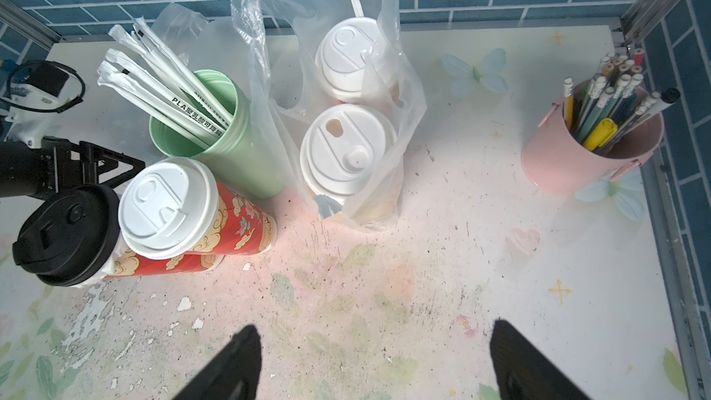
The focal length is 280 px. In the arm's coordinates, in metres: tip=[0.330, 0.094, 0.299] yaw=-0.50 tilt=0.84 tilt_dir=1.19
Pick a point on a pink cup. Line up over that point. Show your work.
Pink cup: at (562, 167)
Going straight down, the gripper lands at: (399, 304)
Offset right in the picture ≈ 0.199 m
Offset up in the picture ≈ 0.142 m
Picture right, in the arm's axes = (cos(yaw), sin(yaw)) = (cos(-0.50), sin(-0.50)) = (0.878, -0.479)
Picture up, in the arm's axes = (-sin(yaw), cos(yaw)) = (0.479, 0.878)
Move = offset right · picture right + offset up · picture up = 0.199 · (0.878, -0.479) + 0.142 · (0.479, 0.878) = (0.243, 0.029) m
Target = tip + move = (0.330, 0.094) + (0.243, 0.029) = (0.573, 0.123) m
Distance to move = √(0.243² + 0.029²) = 0.245 m
Lined up before the move (within 0.02 m)? 0.245 ≥ 0.02, so no
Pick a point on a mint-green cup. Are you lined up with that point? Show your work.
Mint-green cup: at (238, 160)
Going straight down, the gripper lands at: (399, 304)
Offset right in the picture ≈ -0.180 m
Offset up in the picture ≈ 0.148 m
Picture right, in the arm's axes = (cos(yaw), sin(yaw)) = (cos(-0.50), sin(-0.50)) = (0.878, -0.479)
Picture up, in the arm's axes = (-sin(yaw), cos(yaw)) = (0.479, 0.878)
Move = offset right · picture right + offset up · picture up = -0.180 · (0.878, -0.479) + 0.148 · (0.479, 0.878) = (-0.087, 0.216) m
Target = tip + move = (0.330, 0.094) + (-0.087, 0.216) = (0.243, 0.310) m
Distance to move = √((-0.087)² + 0.216²) = 0.233 m
Lined up (within 0.02 m)? 0.233 ≥ 0.02, so no
